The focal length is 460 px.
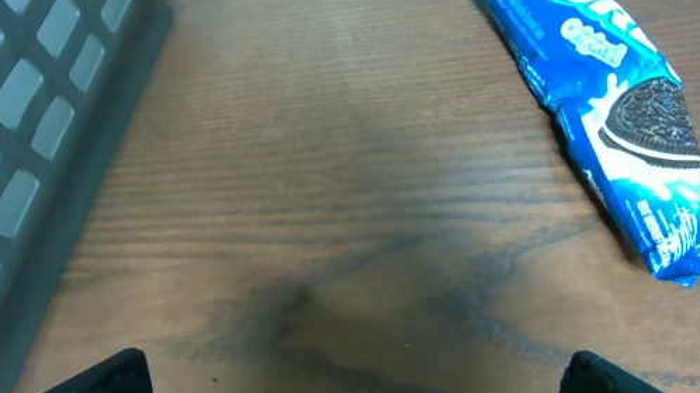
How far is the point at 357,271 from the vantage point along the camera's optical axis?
0.662 feet

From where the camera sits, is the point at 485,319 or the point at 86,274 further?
the point at 86,274

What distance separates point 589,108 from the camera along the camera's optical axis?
195 millimetres

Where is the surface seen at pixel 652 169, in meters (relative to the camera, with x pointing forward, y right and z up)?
(0.174, 0.116, 0.011)

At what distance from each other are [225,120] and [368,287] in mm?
121

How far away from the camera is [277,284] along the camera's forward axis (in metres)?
0.203

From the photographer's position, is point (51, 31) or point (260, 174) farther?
point (260, 174)

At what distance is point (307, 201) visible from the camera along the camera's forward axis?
220 millimetres

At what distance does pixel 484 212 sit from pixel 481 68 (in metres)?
0.083

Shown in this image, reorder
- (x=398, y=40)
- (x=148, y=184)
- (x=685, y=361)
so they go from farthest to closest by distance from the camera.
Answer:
(x=398, y=40)
(x=148, y=184)
(x=685, y=361)

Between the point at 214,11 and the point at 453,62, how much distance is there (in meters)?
0.151

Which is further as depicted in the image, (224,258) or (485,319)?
(224,258)

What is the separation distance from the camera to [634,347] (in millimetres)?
175

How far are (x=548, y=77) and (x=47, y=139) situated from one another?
0.220 metres

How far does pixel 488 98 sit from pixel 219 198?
14.4 centimetres

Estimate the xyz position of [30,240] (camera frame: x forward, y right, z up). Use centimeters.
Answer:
(18.4, -13.0, -1.8)

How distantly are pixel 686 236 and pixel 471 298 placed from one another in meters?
0.083

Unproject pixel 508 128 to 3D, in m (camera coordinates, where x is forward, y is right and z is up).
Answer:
(0.224, 0.077, 0.033)

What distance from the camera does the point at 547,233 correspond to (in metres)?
0.199

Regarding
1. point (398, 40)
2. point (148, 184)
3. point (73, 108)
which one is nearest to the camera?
point (73, 108)

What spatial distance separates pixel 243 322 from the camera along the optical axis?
198 mm

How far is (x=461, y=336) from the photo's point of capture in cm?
18.4

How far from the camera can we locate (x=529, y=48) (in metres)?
0.222
